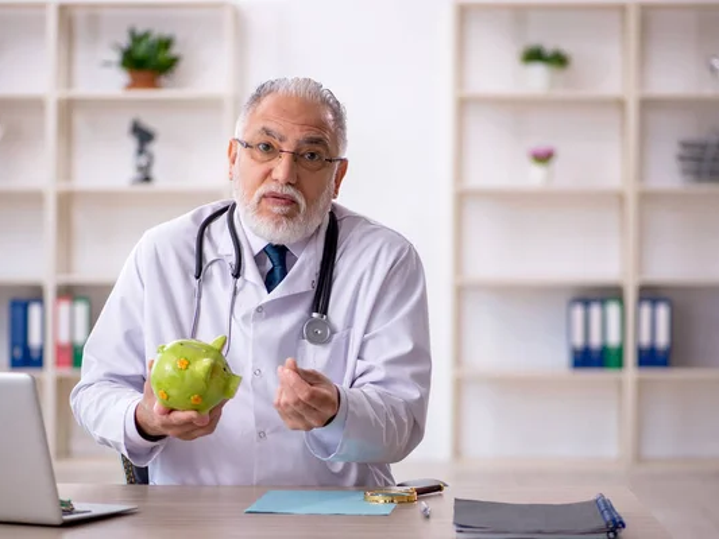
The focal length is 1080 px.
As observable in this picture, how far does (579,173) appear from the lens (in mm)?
5191

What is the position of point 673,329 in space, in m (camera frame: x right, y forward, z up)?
(1.52, 5.25, -0.29)

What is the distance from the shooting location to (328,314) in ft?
7.23

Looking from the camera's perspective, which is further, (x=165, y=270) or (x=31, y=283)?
(x=31, y=283)

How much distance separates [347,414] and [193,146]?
3.47 m

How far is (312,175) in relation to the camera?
2.28 meters

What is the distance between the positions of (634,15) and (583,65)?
359 mm

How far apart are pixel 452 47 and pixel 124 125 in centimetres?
160

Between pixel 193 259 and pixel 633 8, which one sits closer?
pixel 193 259

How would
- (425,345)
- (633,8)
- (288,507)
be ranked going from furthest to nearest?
1. (633,8)
2. (425,345)
3. (288,507)

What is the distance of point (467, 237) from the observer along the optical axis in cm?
519

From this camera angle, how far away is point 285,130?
225 centimetres

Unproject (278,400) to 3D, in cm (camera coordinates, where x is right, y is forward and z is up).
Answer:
(-13, 174, -21)

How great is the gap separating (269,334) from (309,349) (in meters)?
0.09

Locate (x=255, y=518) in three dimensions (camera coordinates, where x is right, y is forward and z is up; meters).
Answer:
(-0.15, 1.61, -0.37)

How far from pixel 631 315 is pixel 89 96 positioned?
266cm

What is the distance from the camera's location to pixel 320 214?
2.28 m

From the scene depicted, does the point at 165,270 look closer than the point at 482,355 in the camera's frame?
Yes

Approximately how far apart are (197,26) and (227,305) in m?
3.24

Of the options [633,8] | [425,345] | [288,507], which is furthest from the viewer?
[633,8]

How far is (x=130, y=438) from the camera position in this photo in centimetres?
191

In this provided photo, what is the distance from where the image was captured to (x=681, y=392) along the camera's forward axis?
5.21 metres

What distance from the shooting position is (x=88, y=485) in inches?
72.7
